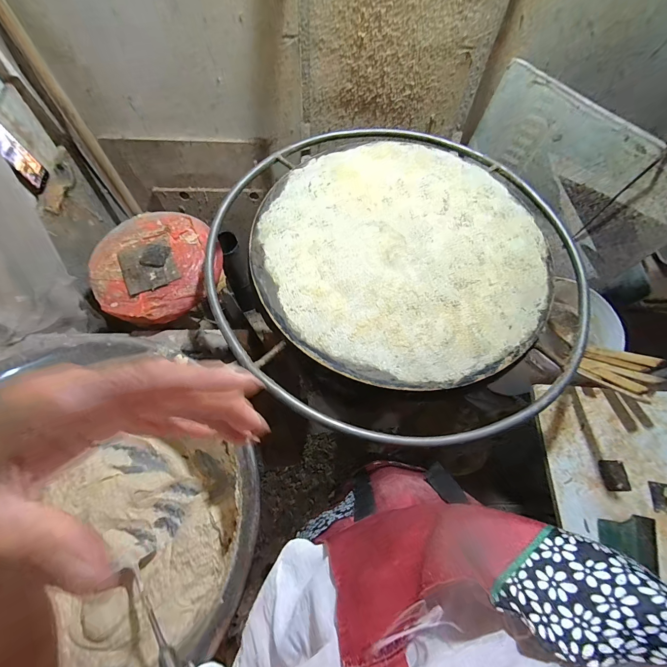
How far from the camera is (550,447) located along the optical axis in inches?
27.72

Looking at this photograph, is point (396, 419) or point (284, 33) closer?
point (284, 33)

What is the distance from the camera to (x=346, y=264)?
0.655m

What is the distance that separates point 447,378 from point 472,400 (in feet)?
2.084

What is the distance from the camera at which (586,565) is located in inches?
8.62

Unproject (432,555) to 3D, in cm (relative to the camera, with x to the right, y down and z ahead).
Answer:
(6.3, 14.1, 20.1)

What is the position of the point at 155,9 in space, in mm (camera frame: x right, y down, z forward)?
(-403, -733, 716)

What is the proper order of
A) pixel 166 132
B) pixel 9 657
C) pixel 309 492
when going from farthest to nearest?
1. pixel 309 492
2. pixel 166 132
3. pixel 9 657

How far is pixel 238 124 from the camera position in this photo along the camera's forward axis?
37.02 inches

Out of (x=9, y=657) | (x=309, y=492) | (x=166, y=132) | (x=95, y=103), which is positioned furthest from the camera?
(x=309, y=492)

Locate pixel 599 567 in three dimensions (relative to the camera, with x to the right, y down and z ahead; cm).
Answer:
(18.3, 16.0, 21.7)

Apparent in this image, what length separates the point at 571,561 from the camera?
0.221 m

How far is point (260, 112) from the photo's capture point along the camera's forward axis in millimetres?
920

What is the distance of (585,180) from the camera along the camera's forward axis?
859 mm

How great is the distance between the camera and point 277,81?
2.808 ft

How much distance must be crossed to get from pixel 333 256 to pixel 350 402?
812 mm

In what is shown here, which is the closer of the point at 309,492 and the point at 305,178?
the point at 305,178

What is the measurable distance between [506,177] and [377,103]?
423mm

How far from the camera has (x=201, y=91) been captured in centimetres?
86.4

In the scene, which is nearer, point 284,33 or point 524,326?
point 524,326

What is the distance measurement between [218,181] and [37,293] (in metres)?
0.628

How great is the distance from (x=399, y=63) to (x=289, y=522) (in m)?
1.518

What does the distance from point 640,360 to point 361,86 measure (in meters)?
0.984
